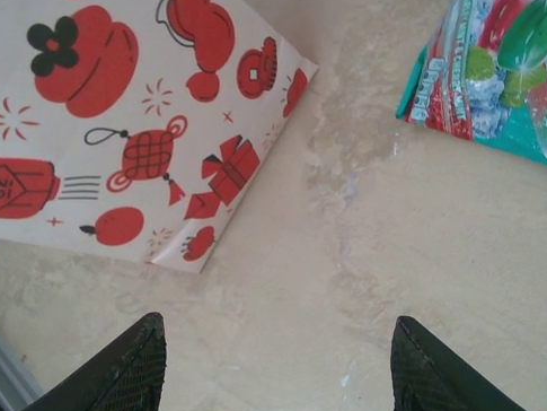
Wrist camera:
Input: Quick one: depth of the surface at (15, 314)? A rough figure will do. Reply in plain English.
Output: The surface at (15, 314) lies at roughly 57 centimeters from the camera.
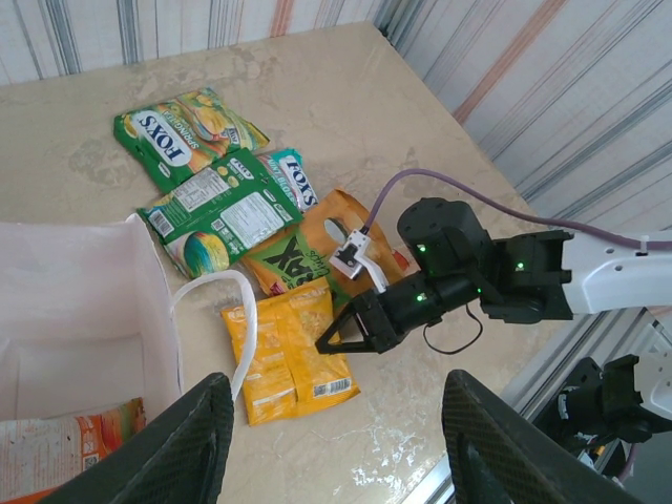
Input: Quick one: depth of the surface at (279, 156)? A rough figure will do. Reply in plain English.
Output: The surface at (279, 156) lies at roughly 59 centimeters from the camera.
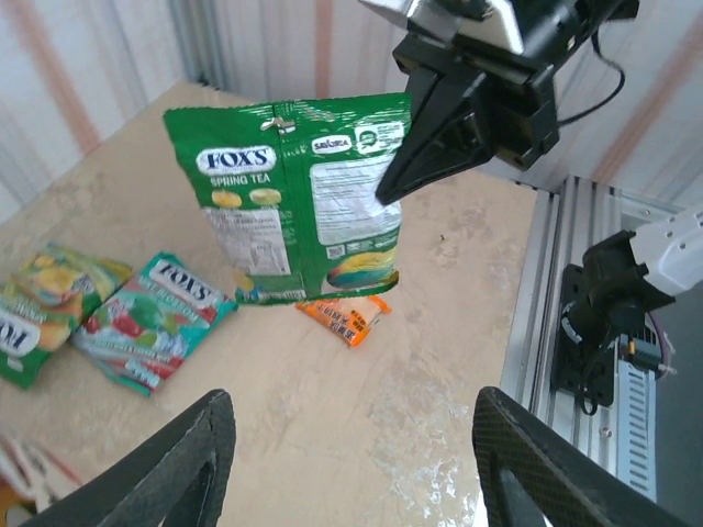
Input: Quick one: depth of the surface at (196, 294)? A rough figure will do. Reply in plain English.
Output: The surface at (196, 294) lies at roughly 52 centimeters from the camera.
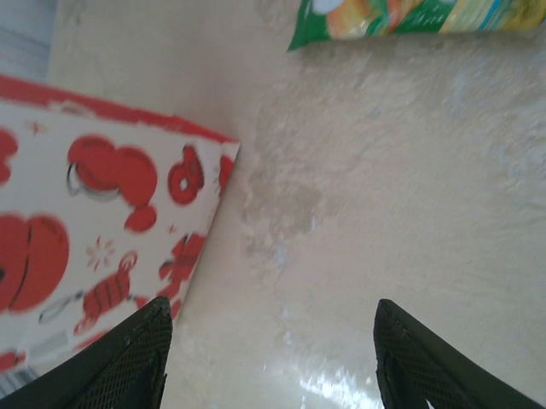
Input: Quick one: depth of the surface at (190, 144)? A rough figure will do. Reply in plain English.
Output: The surface at (190, 144) lies at roughly 27 centimeters from the camera.
